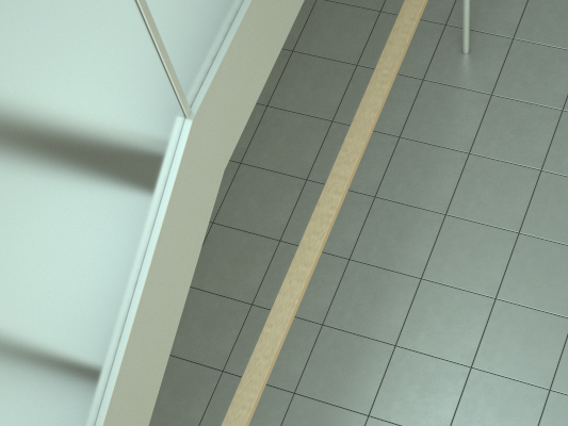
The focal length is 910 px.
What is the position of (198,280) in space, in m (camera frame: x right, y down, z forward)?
(-0.37, 0.29, 4.00)

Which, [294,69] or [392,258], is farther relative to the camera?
[294,69]

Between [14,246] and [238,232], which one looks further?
[238,232]

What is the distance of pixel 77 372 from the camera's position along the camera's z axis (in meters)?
2.04

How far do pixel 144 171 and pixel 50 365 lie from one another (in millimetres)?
494

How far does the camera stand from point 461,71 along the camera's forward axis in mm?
4359

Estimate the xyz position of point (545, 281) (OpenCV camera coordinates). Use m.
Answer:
(1.07, 0.27, 3.70)

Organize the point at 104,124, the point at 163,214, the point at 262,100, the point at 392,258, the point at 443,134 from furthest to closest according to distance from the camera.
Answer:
the point at 262,100
the point at 443,134
the point at 392,258
the point at 163,214
the point at 104,124

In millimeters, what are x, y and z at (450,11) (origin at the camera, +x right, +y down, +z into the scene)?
(784, -909, 4564)

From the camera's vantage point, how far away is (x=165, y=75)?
2.17 metres

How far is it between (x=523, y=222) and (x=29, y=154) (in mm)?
2574

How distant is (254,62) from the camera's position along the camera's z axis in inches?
100

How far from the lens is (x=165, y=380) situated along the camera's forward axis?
3763mm

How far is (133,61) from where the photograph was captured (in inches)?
80.3

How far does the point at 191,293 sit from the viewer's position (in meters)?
3.97

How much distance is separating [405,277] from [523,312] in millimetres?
515

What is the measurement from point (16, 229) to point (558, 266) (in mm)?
2555

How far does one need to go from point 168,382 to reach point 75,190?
1979 millimetres

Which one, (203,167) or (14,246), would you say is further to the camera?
(203,167)

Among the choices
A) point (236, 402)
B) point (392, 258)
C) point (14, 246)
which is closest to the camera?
point (14, 246)

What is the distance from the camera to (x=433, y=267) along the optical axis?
12.6ft

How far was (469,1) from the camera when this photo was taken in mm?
4176

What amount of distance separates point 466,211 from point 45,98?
249 cm
